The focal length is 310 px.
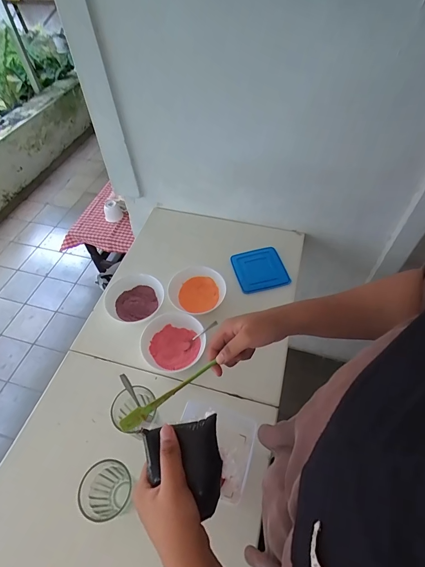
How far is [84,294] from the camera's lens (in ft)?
5.963

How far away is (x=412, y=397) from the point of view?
195 millimetres

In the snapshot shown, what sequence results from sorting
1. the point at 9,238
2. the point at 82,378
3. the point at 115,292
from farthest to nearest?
the point at 9,238 → the point at 115,292 → the point at 82,378

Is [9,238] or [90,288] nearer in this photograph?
[90,288]

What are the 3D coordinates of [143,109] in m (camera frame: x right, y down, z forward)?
(-0.171, -0.432, 0.771)

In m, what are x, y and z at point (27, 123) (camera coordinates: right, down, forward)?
(-1.376, -1.193, 2.308)

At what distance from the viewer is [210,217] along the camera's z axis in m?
1.026

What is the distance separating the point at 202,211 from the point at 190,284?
1.012ft

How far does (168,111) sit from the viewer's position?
742 millimetres

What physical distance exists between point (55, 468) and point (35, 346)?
1.175 metres

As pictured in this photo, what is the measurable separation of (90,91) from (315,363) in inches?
34.95

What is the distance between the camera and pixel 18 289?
72.24 inches

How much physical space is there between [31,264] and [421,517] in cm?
221.3

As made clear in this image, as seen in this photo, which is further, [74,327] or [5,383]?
[74,327]

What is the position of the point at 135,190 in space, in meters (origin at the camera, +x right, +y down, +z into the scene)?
(-0.252, -0.307, 1.019)

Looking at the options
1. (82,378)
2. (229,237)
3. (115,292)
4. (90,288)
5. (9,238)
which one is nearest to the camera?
(82,378)

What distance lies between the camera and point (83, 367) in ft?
2.355

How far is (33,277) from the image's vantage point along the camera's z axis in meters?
1.897

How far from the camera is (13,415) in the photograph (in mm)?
1387

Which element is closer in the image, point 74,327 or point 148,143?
point 148,143

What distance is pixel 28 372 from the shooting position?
59.54 inches

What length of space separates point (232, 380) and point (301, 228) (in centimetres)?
52.3

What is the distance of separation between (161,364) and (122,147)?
62.5 centimetres
